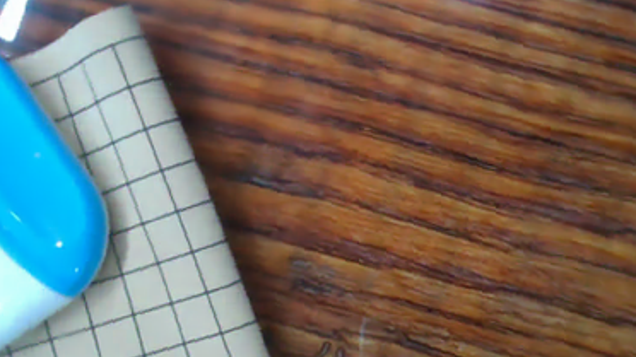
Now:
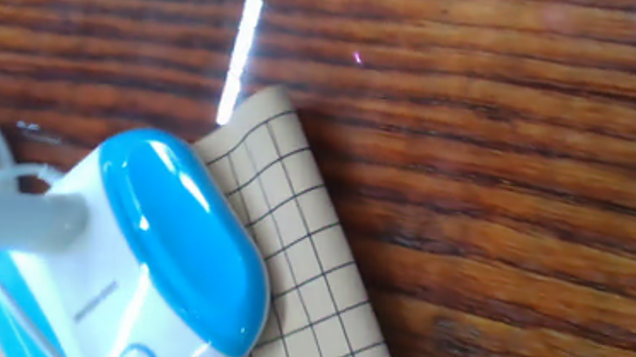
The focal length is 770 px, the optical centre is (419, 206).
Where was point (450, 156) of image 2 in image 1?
[310, 98]
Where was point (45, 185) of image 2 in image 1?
out of view
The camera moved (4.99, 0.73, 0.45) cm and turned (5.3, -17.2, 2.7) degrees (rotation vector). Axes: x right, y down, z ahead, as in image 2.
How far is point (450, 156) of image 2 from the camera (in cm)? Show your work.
In image 1: (310, 98)
Lens distortion: small
Without the rotation = (310, 98) rotated by (-5.3, 17.2, -2.7) degrees = (540, 170)
Parallax in x = 540 - 450 = 90 px
Pixels from centre = 540 - 419 = 121 px
Depth = (focal length × move right - pixels from centre × move ahead) / parallax = (770 × 4.99 - 121 × 0.45) / 90 = (3842.3 - 54.45) / 90 = 3787.85 / 90 = 42.1 cm
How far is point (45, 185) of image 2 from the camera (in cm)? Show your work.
In image 1: out of view, so can't triangulate
Depth ≈ 50.7 cm
